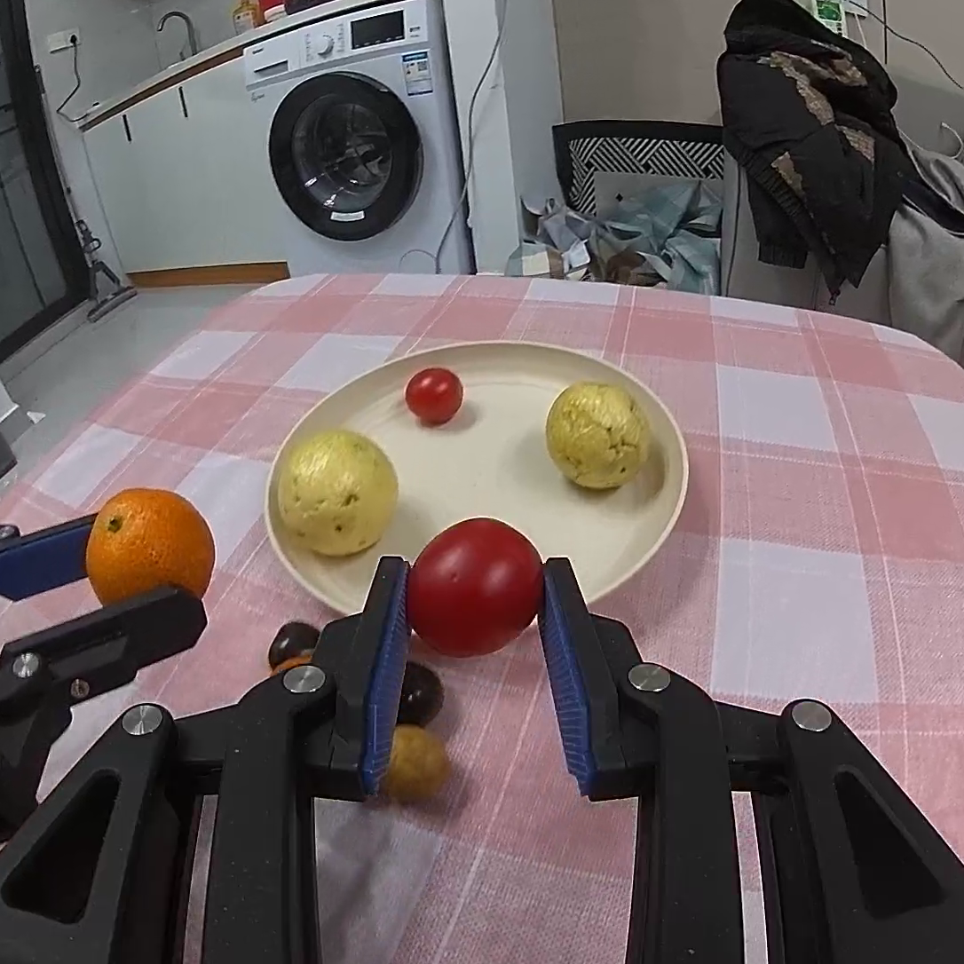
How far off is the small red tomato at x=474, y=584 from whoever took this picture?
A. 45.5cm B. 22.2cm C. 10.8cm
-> C
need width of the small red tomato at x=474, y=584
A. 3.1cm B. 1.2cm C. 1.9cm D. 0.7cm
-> A
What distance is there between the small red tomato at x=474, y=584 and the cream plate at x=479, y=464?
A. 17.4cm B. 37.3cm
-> A
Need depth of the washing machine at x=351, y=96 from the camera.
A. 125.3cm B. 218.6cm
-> A
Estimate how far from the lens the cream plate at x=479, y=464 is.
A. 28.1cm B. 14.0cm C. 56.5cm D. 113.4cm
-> A
